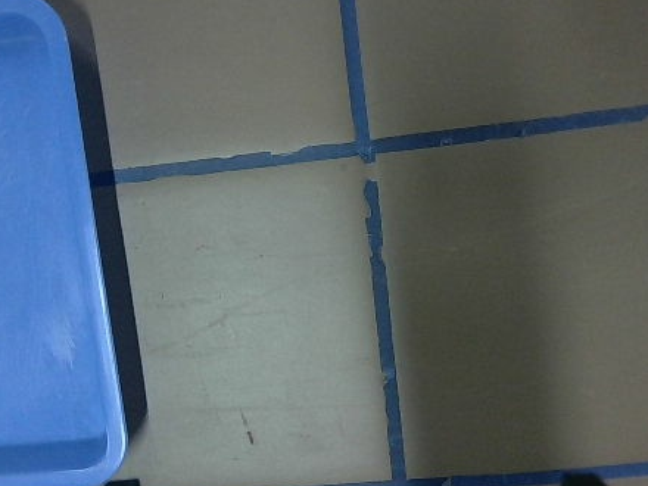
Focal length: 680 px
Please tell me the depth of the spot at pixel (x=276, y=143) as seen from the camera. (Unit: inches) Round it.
Its depth is about 18 inches.
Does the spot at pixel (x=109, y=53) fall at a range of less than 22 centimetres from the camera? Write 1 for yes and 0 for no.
0
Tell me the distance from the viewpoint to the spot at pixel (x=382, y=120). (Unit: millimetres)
I'd say 452 millimetres.
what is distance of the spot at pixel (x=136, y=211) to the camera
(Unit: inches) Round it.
18 inches, roughly.
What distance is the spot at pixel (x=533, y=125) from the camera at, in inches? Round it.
It's 18 inches away.
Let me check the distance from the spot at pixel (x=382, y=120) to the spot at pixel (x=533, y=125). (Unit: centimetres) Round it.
approx 10 centimetres
